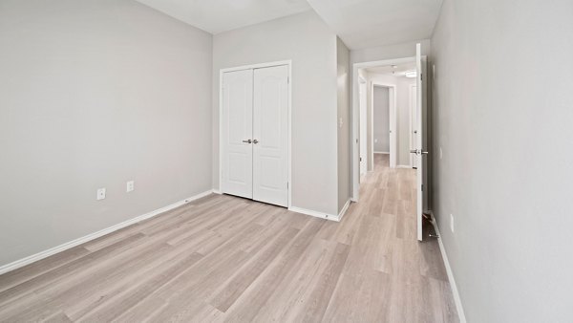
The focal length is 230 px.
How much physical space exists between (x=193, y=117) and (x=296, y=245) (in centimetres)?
262

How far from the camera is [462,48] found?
4.89 ft

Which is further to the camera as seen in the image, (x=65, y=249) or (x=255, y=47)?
(x=255, y=47)

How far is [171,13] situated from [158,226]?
2878 millimetres

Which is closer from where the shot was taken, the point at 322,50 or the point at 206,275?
the point at 206,275

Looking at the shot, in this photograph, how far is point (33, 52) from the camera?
2.10 m

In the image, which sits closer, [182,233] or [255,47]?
[182,233]

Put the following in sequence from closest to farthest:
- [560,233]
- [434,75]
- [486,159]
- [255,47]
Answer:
1. [560,233]
2. [486,159]
3. [434,75]
4. [255,47]

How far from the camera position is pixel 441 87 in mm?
2318

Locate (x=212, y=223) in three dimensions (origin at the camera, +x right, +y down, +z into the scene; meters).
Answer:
(-0.95, 0.79, 2.97)

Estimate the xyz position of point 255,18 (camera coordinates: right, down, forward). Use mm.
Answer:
(-451, -2075, 3371)

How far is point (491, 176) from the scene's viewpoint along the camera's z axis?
1018 mm

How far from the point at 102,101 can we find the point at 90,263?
1.70 meters

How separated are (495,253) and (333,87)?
96.3 inches

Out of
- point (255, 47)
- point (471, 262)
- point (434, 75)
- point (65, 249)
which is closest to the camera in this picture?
point (471, 262)

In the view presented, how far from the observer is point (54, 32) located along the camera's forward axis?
2223 mm

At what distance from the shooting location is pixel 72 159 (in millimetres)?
2393

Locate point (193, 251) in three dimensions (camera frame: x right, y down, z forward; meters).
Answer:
(-0.93, 0.90, 2.31)

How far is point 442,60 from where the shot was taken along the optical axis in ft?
7.36

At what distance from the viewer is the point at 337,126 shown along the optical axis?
3047 millimetres

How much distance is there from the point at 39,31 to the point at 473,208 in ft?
12.1

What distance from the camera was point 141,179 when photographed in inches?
121

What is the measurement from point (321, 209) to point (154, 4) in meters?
3.45
